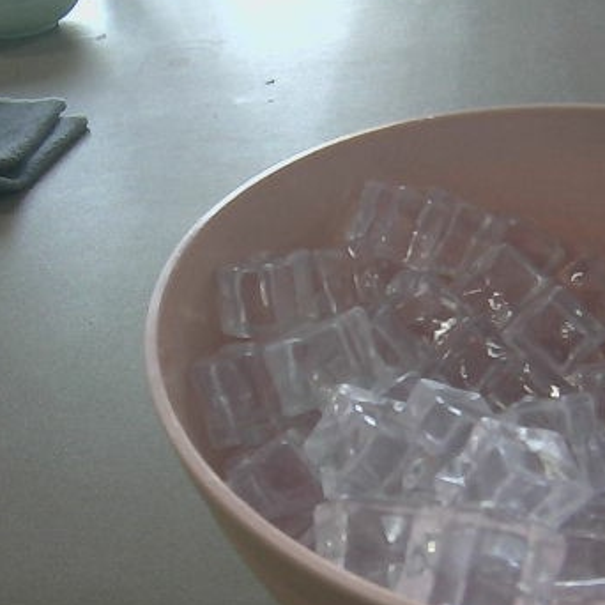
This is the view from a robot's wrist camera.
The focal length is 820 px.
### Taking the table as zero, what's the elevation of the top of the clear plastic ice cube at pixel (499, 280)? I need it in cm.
6.4

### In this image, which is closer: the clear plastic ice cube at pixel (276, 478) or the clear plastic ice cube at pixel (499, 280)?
clear plastic ice cube at pixel (276, 478)

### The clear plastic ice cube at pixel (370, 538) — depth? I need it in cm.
16.3

